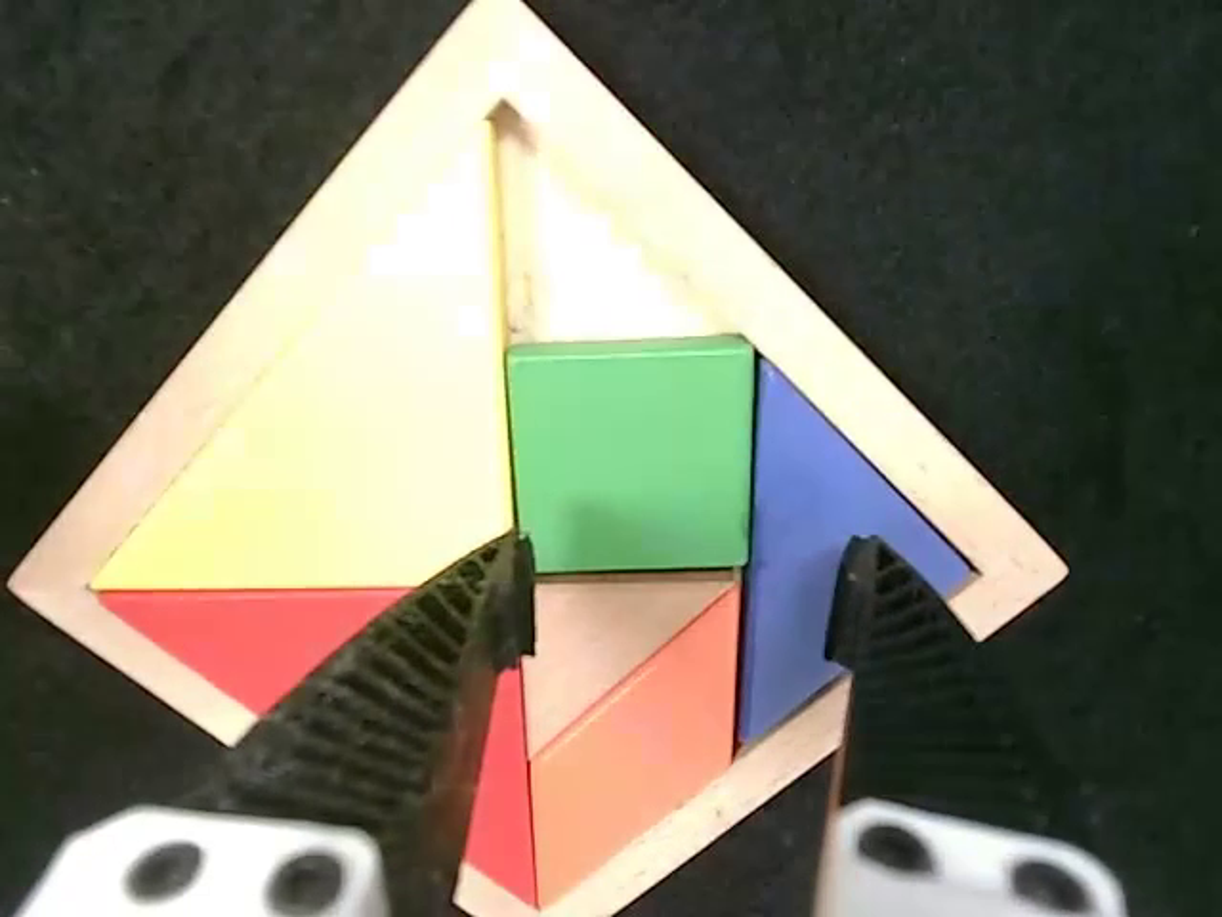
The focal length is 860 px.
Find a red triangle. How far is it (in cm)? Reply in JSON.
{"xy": [249, 640], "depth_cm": 14.7}
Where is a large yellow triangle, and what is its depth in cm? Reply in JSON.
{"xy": [363, 459], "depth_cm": 13.6}
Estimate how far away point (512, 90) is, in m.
0.118
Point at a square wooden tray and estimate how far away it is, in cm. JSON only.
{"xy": [287, 287], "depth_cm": 12.7}
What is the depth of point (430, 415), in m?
0.134
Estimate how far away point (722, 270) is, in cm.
12.8
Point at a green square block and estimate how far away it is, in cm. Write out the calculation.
Pixel: (627, 449)
Edges: (513, 459), (753, 451)
Size in pixels = √((753 − 513)² + (459 − 451)²) = 240 px
True size ≈ 3.8 cm
Depth = focal length × true size ÷ size in pixels = 860 × 3.8 ÷ 240 = 13.6 cm
